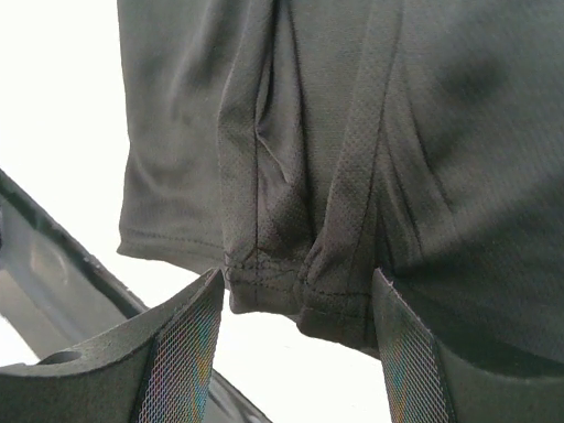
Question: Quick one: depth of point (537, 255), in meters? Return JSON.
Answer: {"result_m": 0.113}

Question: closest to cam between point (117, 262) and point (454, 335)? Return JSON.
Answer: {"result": "point (454, 335)"}

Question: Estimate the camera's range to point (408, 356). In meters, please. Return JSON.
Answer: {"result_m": 0.099}

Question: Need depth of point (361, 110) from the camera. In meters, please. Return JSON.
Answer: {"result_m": 0.134}

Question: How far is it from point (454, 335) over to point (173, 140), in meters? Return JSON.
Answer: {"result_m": 0.144}

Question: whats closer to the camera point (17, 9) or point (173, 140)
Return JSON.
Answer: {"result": "point (173, 140)"}

